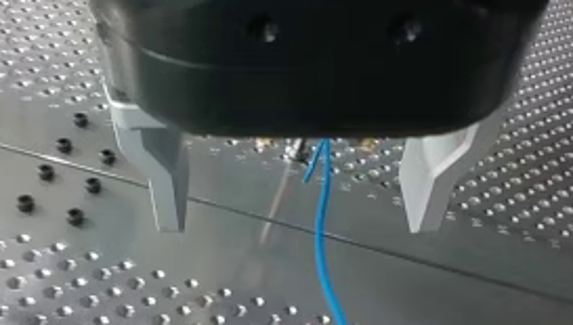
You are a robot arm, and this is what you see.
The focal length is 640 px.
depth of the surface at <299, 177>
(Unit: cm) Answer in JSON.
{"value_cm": 46.4}
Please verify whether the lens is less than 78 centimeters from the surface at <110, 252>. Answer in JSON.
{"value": true}
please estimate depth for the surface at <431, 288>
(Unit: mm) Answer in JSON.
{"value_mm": 415}
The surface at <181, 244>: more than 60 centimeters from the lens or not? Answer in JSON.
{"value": false}
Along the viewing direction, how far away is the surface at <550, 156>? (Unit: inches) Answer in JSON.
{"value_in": 22.7}
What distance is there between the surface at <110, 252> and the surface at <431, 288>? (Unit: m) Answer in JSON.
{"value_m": 0.203}
